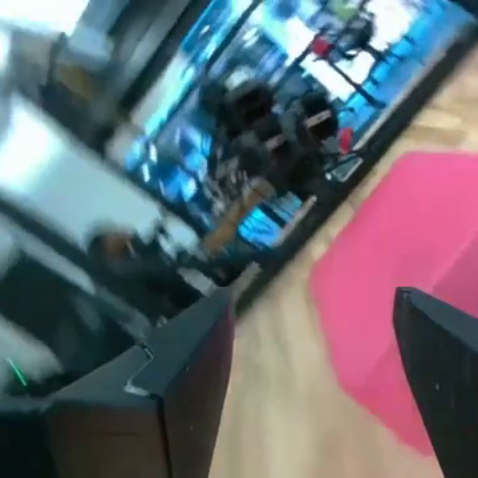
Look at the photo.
Measured from the fingertips, the tray at pixel (458, 266) is sixteen centimetres away.
